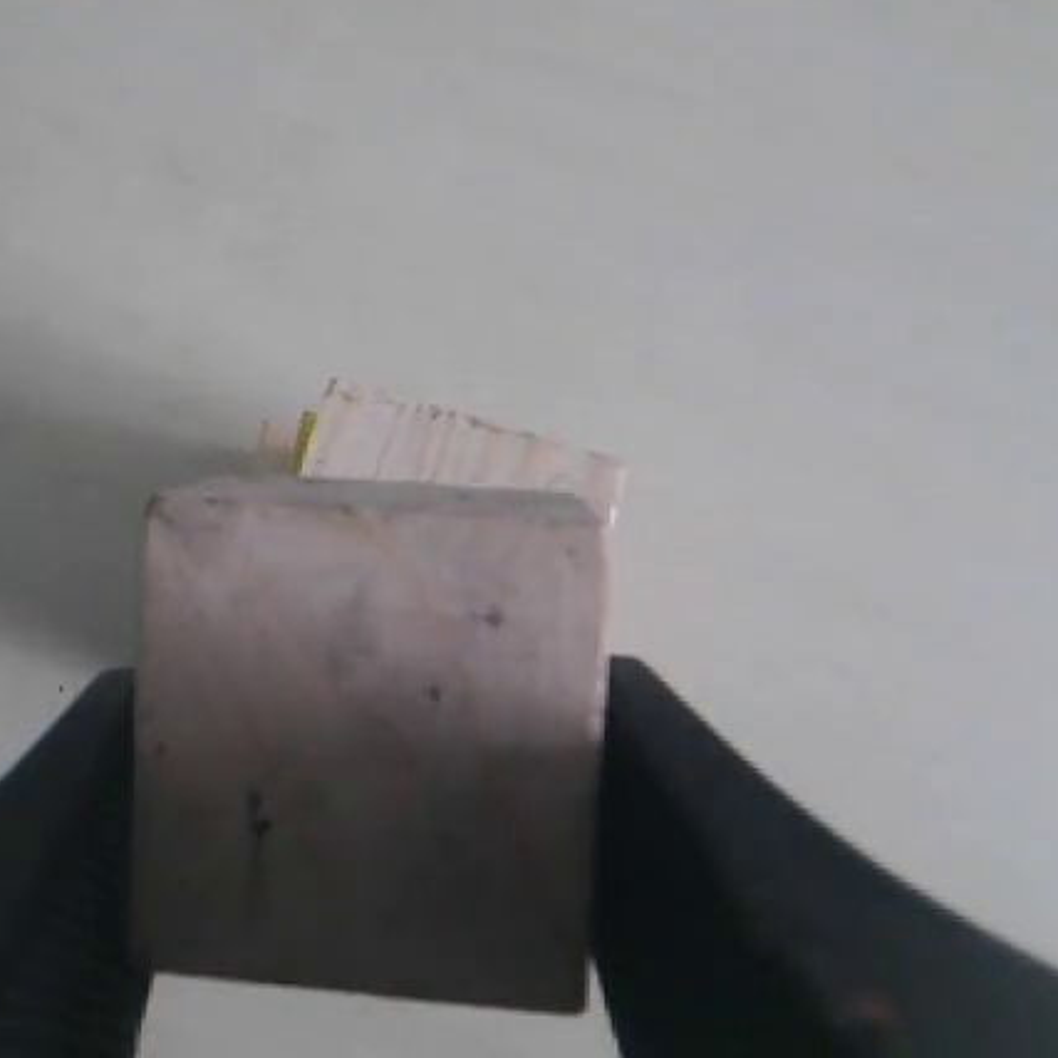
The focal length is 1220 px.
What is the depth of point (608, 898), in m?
0.10
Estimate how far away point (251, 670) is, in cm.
10.0
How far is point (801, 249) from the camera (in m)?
0.40
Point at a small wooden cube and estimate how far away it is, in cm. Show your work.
Location: (370, 680)
Endpoints: (138, 727), (598, 753)
Apparent size = √((598 - 138)² + (753 - 727)²) = 461 px
True size ≈ 3.8 cm
Distance from the camera = focal length × true size / apparent size = 1220 × 3.8 / 461 = 10.1 cm
